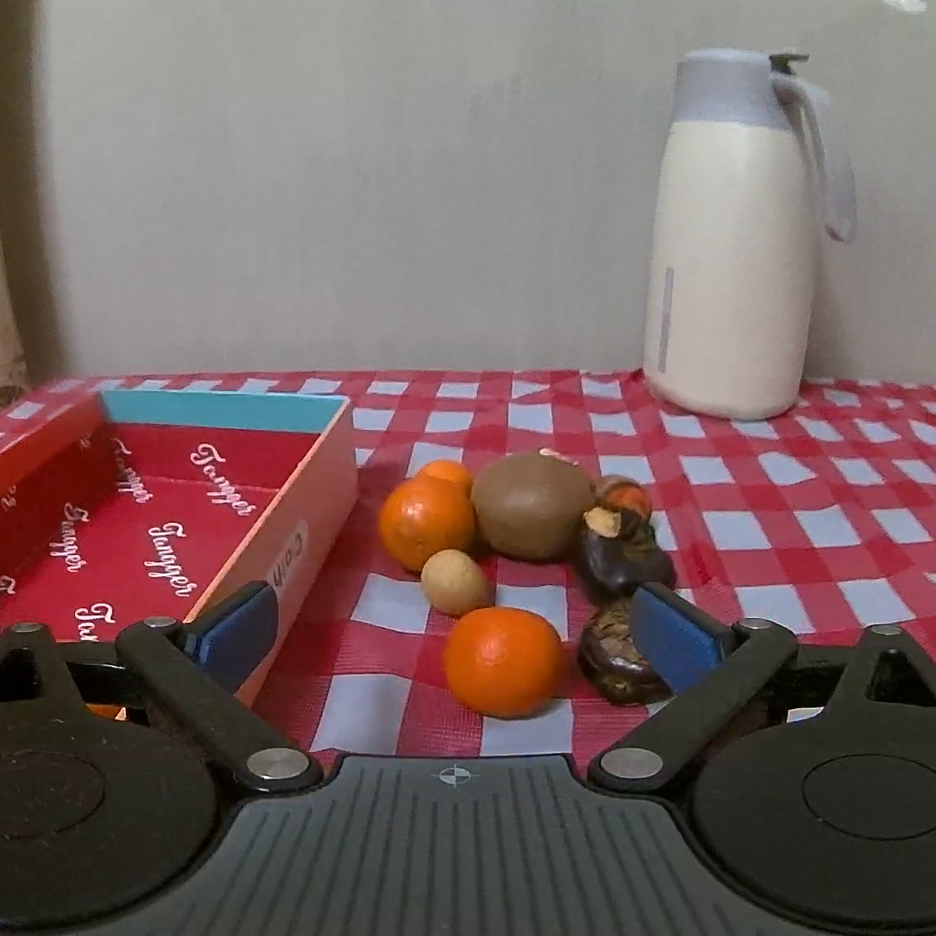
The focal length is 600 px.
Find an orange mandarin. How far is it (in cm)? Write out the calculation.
Position in the image: (504, 661)
Edge pixels: (442, 654), (567, 672)
Apparent span = sqrt((567 - 442)**2 + (672 - 654)**2) = 126 px
Actual span ~ 4.0 cm
Distance from the camera = focal length * actual span / apparent span = 600 * 4.0 / 126 = 19.0 cm
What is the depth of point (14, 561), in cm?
24.5
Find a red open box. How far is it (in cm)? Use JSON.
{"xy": [75, 532], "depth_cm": 28.0}
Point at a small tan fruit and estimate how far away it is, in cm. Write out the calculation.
Position in the image: (453, 579)
Edge pixels: (428, 603), (480, 567)
Apparent span = sqrt((480 - 428)**2 + (603 - 567)**2) = 63 px
Actual span ~ 2.5 cm
Distance from the camera = focal length * actual span / apparent span = 600 * 2.5 / 63 = 23.8 cm
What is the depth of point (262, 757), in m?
0.062
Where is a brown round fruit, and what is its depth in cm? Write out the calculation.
Position in the image: (532, 505)
Edge pixels: (502, 555), (555, 453)
Apparent span = sqrt((555 - 502)**2 + (555 - 453)**2) = 115 px
Actual span ~ 5.2 cm
Distance from the camera = focal length * actual span / apparent span = 600 * 5.2 / 115 = 27.1 cm
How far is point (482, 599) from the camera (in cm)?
23.1
